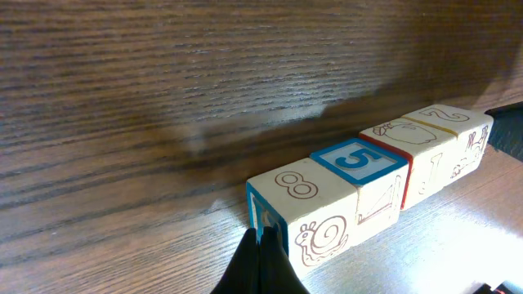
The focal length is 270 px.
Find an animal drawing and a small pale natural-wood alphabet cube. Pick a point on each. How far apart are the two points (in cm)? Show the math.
Animal drawing: at (322, 239), depth ≈ 9.3 cm
Small pale natural-wood alphabet cube: at (302, 199), depth ≈ 9.2 cm
Difference in the image plane ≈ 1.6 cm
Depth difference = 9.3 - 9.2 = 0.1 cm
Straight-line distance = √(difference in the image plane² + depth difference²) = √(1.6² + 0.1²) = 1.6 cm
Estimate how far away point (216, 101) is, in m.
0.089
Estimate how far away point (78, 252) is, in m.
0.085
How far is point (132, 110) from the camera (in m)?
0.077
